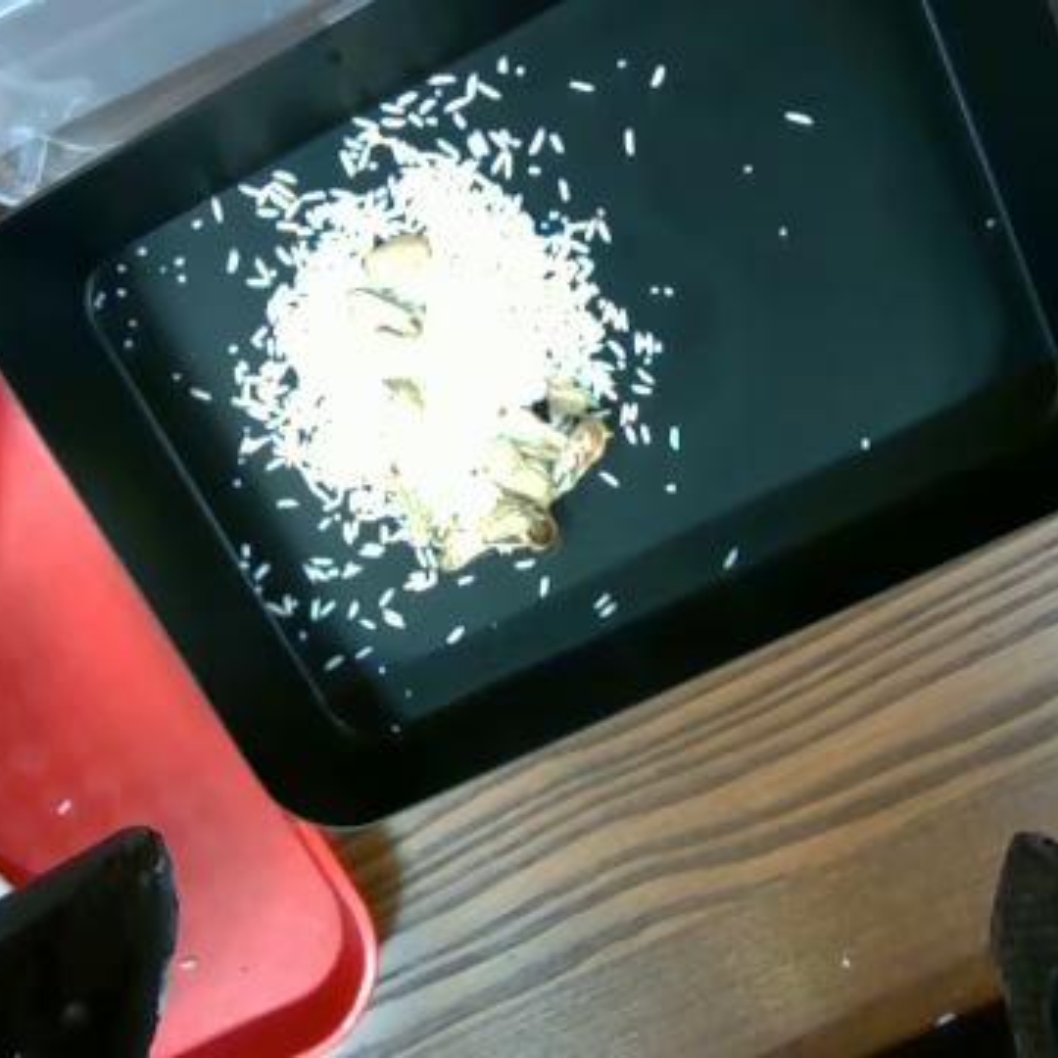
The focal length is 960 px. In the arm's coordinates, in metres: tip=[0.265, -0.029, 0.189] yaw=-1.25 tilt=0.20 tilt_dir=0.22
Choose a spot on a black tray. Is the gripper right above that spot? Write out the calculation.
Black tray: pixel (921, 386)
Where the gripper would land: (572, 497)
Gap right in the picture ≈ 0.101 m
Gap up in the picture ≈ 0.033 m
Picture right, in the arm's axes = (cos(yaw), sin(yaw)) = (cos(-1.25), sin(-1.25)) = (0.315, -0.949)
Picture up, in the arm's axes = (-sin(yaw), cos(yaw)) = (0.949, 0.315)
Move = gap right * picture right + gap up * picture up = 0.101 * (0.315, -0.949) + 0.033 * (0.949, 0.315) = (0.063, -0.085) m
New position = tip + move = (0.265, -0.029) + (0.063, -0.085) = (0.328, -0.114) m
Length of the move = sqrt(0.063^2 + (-0.085)^2) = 0.106 m
Lined up (within 0.02 m)? 0.106 >= 0.02, so no
